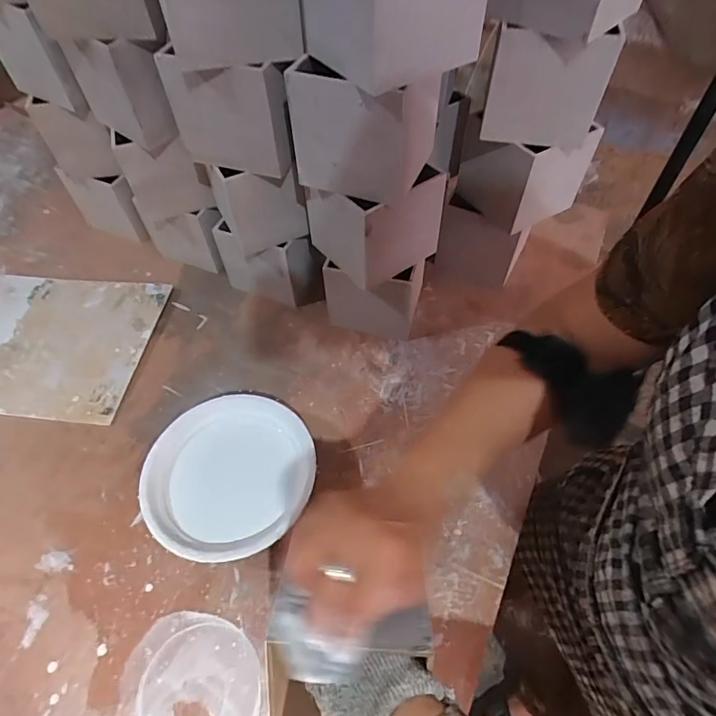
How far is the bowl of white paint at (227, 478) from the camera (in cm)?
49.4
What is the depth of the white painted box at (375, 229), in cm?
53.2
